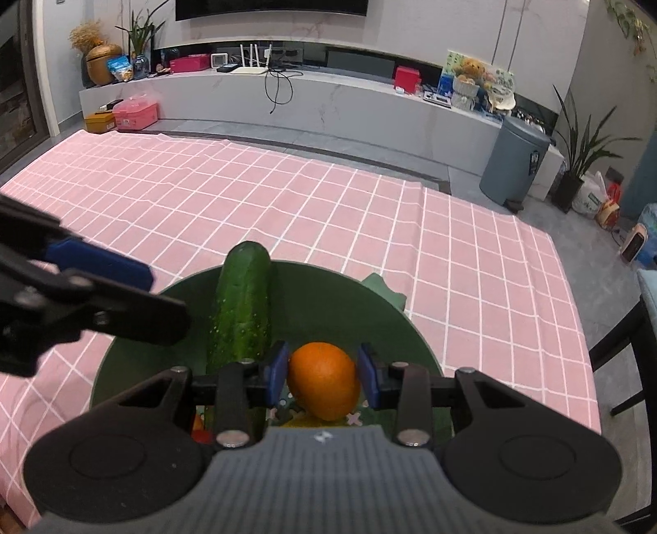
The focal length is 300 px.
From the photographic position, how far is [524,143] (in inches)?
39.97

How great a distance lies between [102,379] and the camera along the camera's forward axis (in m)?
0.130

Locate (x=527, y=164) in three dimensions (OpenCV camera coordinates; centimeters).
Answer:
(90.2, -49.4, 107.2)

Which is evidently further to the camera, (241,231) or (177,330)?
(241,231)

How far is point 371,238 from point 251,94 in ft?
4.966

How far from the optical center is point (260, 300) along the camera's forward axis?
17.0 cm

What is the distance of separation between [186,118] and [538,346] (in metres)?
2.048

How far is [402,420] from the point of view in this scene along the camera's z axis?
0.064m

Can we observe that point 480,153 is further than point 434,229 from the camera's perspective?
Yes

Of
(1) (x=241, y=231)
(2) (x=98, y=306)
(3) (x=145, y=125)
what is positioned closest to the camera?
(2) (x=98, y=306)

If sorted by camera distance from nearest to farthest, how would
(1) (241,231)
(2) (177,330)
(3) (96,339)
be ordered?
(2) (177,330)
(3) (96,339)
(1) (241,231)

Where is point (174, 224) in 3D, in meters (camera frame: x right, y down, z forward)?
(-0.180, -0.063, 0.339)

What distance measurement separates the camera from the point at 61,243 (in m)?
0.104

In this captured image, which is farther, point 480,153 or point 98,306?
point 480,153

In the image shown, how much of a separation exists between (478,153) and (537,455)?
1.634m

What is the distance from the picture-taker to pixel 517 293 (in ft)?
1.031

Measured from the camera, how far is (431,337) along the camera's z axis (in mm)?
265

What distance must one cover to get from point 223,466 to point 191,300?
6.22 inches

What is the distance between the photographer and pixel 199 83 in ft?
4.721

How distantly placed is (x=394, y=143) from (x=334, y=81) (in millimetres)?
446

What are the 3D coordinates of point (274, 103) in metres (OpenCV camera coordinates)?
(-0.260, -0.930, 1.453)

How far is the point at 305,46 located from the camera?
4.626 ft

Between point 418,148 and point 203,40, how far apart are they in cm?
153.8
